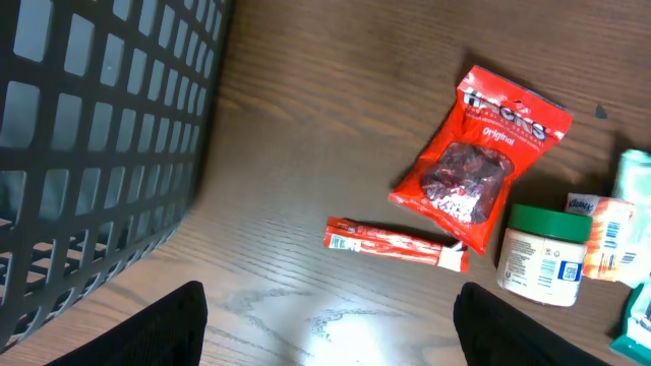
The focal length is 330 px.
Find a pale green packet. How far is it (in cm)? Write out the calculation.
Pixel: (634, 173)
Opposite edges: (632, 149), (632, 287)
Size in pixels = 287 - 149 = 138 px
Physical size ≈ 14.1 cm
Distance from the camera = focal length * physical size / size in pixels = 330 * 14.1 / 138 = 33.7 cm
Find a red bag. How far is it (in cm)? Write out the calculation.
Pixel: (505, 125)
Opposite edges: (439, 224), (524, 89)
Size in pixels = sqrt((524 - 439)^2 + (224 - 89)^2) = 160 px
Physical size ≈ 15.3 cm
Distance from the camera = focal length * physical size / size in pixels = 330 * 15.3 / 160 = 31.6 cm
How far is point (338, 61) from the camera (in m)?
0.35
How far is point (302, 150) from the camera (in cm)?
36.0
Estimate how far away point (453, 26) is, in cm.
34.2
